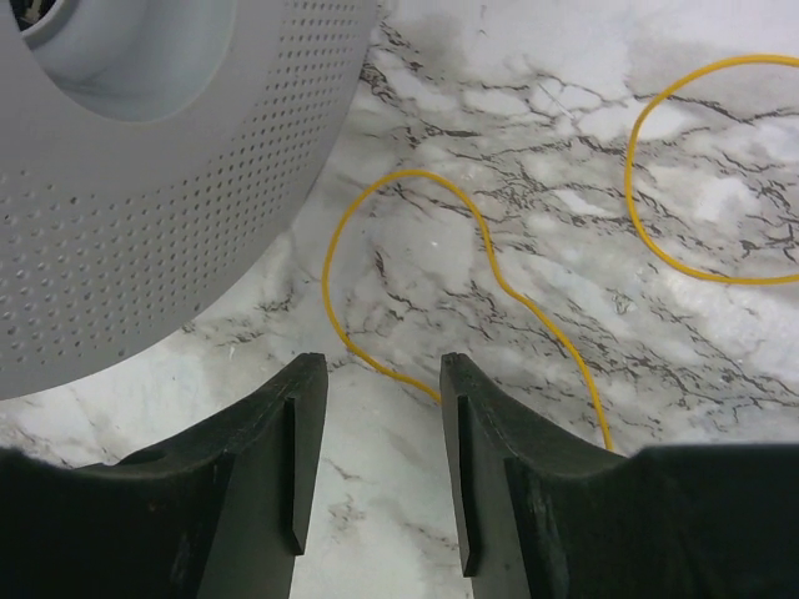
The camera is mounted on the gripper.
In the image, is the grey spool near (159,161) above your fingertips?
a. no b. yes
b

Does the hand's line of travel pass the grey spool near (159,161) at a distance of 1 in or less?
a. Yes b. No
b

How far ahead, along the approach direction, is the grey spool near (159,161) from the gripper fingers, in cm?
2.8 cm.

